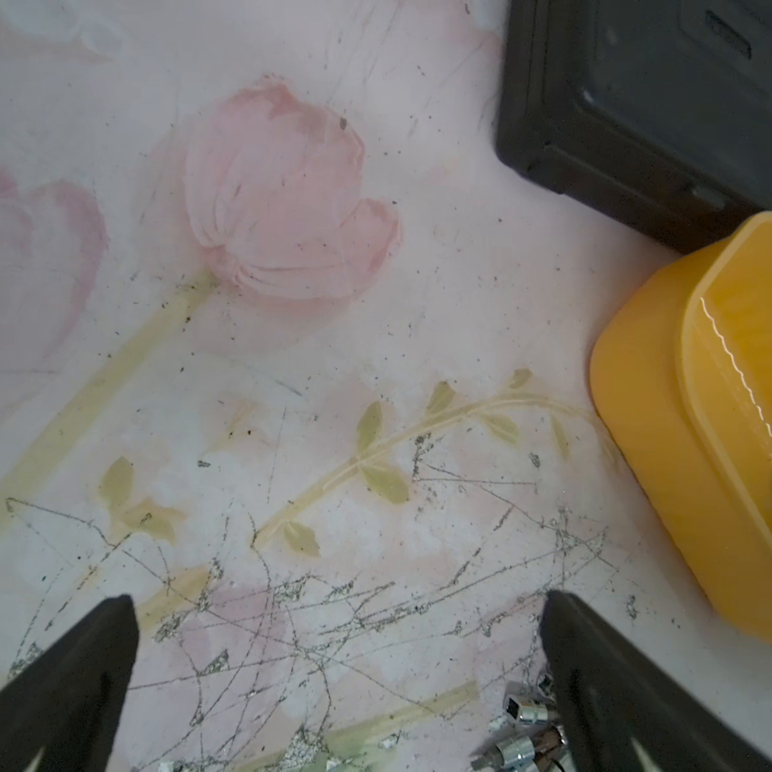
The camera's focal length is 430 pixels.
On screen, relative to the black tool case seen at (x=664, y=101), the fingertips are lower.
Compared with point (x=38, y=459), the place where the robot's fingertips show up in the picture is lower.
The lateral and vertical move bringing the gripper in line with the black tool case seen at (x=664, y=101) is 0.17 meters right and 0.11 meters up.
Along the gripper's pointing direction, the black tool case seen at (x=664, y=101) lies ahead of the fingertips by 0.20 meters.
